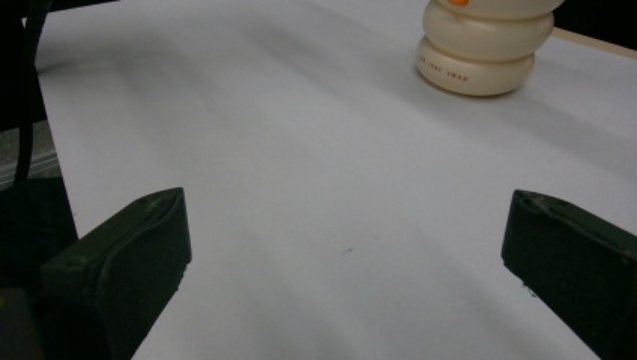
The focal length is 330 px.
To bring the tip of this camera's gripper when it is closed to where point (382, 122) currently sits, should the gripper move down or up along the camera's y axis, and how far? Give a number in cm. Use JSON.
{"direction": "up", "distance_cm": 5.3}

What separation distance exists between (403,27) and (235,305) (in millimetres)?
381

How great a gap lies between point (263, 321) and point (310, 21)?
1.265 feet

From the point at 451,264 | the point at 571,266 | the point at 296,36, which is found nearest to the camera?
the point at 571,266

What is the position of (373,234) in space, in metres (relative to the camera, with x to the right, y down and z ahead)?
(0.031, 0.031, 0.185)

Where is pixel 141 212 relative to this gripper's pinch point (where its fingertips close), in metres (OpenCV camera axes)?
(-0.049, 0.001, -0.039)

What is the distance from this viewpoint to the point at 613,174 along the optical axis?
0.705 ft

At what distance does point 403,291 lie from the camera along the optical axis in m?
0.161

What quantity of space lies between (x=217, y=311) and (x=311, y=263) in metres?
0.052

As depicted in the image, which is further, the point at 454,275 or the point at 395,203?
the point at 395,203

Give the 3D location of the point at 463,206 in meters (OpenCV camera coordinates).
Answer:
(0.089, 0.016, 0.199)

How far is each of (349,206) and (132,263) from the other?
5.82 inches

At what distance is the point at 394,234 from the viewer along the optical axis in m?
0.185

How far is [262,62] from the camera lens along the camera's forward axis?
34.5 centimetres

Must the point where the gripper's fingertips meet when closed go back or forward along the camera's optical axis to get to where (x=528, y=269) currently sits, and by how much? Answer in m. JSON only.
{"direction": "back", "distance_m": 0.031}

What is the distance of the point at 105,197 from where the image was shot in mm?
210

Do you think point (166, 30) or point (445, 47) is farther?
point (166, 30)

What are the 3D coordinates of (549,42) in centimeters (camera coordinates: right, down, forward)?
(26.0, -15.5, 36.5)

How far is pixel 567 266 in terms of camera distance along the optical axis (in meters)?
0.071

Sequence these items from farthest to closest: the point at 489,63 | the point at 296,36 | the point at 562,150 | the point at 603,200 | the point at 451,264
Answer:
1. the point at 296,36
2. the point at 489,63
3. the point at 562,150
4. the point at 603,200
5. the point at 451,264

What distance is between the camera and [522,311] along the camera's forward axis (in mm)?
152

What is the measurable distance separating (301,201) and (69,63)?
1.082ft

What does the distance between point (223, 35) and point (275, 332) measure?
36.6 centimetres

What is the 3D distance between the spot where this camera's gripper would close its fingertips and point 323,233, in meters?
0.079

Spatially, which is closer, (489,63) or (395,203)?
(395,203)

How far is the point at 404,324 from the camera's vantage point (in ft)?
0.490

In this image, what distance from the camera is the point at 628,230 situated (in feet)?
0.601
